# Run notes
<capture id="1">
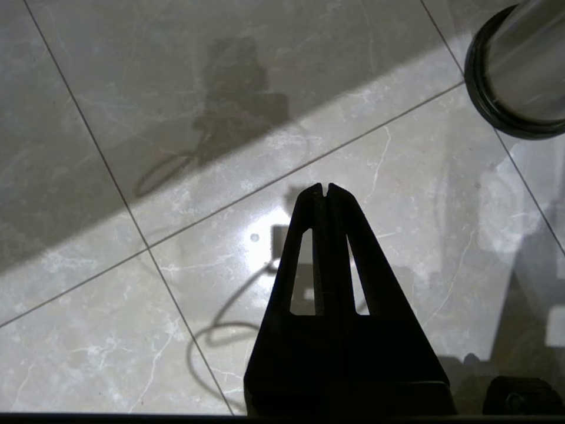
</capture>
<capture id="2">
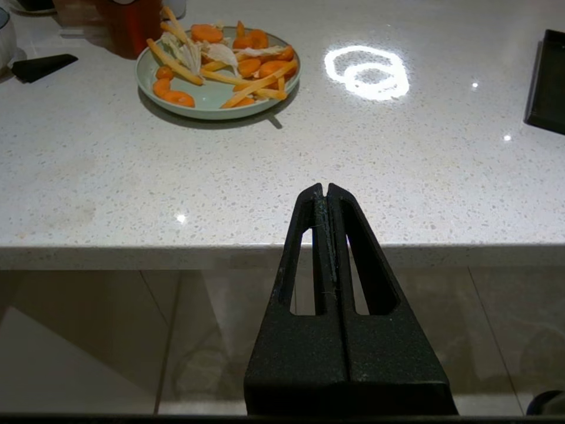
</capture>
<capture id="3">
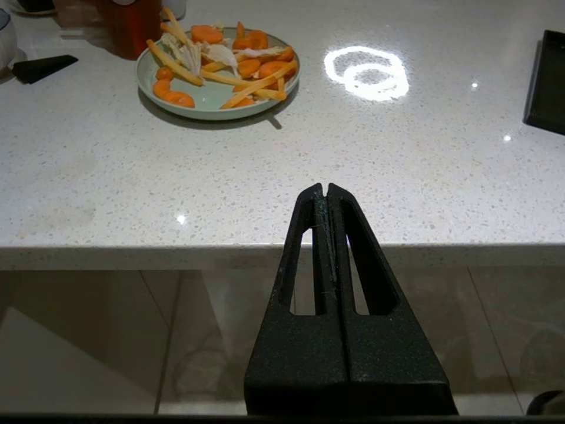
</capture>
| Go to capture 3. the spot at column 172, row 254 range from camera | 33 cm |
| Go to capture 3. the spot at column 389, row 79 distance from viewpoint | 50 cm |
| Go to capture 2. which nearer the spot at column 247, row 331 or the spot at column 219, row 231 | The spot at column 219, row 231 |
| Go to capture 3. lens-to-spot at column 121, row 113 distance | 44 cm |
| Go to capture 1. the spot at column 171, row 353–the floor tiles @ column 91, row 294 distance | 16 cm |
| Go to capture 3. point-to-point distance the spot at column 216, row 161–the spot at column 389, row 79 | 26 cm |
